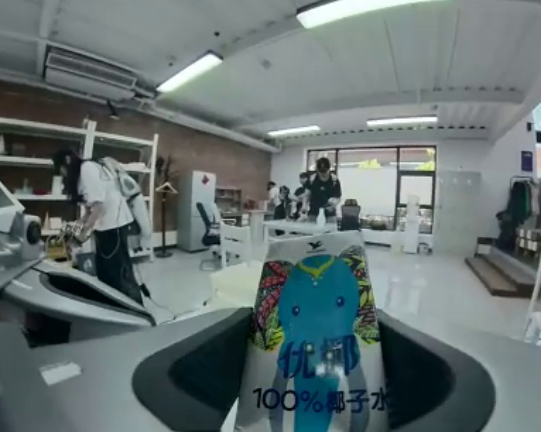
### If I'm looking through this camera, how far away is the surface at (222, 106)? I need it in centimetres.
385.6 centimetres

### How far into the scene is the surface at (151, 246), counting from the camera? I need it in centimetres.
327.4 centimetres

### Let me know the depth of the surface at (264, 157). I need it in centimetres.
565.3 centimetres

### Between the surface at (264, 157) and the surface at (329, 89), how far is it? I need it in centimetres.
298.1 centimetres

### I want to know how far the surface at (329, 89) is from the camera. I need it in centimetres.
288.7 centimetres

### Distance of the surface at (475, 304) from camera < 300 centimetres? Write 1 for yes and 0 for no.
1

